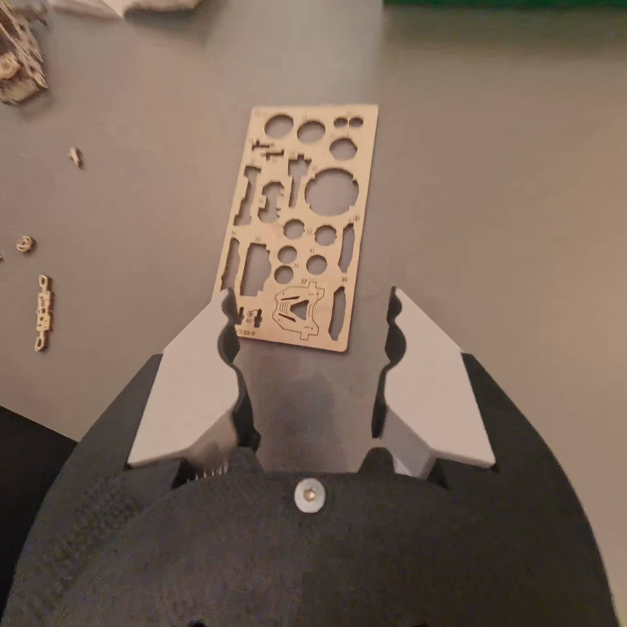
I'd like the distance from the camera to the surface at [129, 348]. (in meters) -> About 0.178 meters.
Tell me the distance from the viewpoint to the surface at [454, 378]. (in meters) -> I'd estimate 0.080 meters.
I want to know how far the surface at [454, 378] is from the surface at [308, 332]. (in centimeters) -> Just about 9.1 centimeters.
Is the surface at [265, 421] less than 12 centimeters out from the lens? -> No
